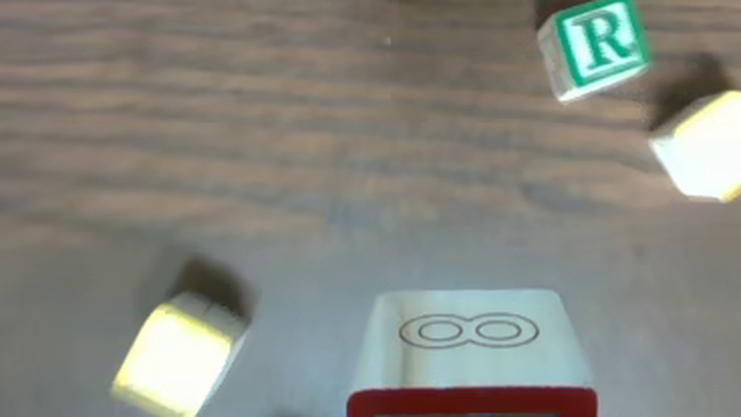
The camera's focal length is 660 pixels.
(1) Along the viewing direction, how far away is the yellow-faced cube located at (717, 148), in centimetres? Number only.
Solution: 24.0
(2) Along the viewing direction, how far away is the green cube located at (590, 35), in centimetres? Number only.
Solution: 23.3
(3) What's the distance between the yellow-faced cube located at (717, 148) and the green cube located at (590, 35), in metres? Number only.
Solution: 0.062
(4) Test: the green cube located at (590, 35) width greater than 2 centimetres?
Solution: yes
